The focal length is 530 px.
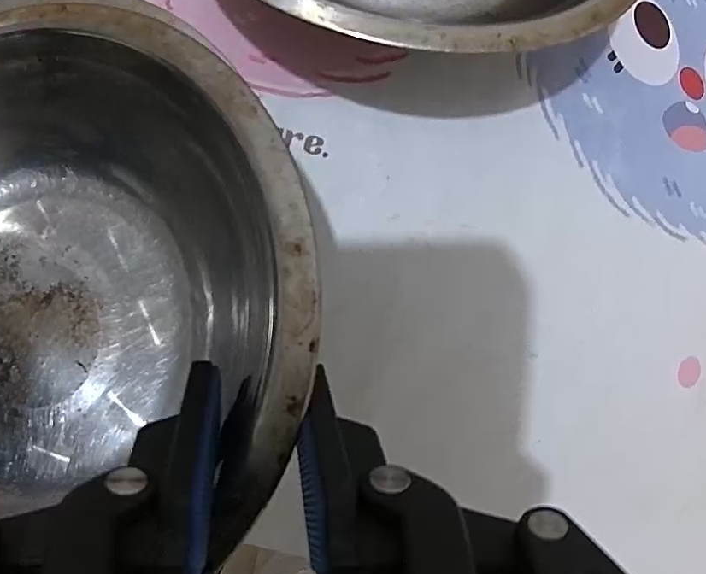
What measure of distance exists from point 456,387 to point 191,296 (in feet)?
0.316

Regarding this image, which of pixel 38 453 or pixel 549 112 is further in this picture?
pixel 549 112

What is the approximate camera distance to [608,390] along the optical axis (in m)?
0.185

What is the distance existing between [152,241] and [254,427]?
79 millimetres

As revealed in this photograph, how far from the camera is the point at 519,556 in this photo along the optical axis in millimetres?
71

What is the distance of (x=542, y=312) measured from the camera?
0.601 feet

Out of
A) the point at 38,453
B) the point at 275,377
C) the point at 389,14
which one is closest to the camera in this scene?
the point at 275,377

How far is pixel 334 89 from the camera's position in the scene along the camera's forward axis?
18.0 cm

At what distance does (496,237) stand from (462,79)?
0.192 ft

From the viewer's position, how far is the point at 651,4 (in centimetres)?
18.3

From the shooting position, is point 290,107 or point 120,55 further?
point 290,107

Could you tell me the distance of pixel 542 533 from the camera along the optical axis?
2.80 inches

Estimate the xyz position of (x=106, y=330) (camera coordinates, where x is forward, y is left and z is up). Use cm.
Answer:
(15.1, 7.6, -1.5)

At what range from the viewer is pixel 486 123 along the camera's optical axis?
181mm

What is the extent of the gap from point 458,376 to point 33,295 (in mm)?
149

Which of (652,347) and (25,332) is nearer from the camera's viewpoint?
(25,332)

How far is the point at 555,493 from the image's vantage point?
7.28 inches

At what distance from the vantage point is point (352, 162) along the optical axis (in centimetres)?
18.0

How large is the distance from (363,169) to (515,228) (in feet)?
0.192

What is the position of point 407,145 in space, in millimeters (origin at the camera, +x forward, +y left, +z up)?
(181, -20, 49)

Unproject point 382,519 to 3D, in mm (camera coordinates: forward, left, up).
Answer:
(76, -6, -36)

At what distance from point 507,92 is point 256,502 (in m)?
0.161

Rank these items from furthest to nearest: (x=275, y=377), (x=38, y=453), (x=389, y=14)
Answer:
(x=389, y=14) > (x=38, y=453) > (x=275, y=377)
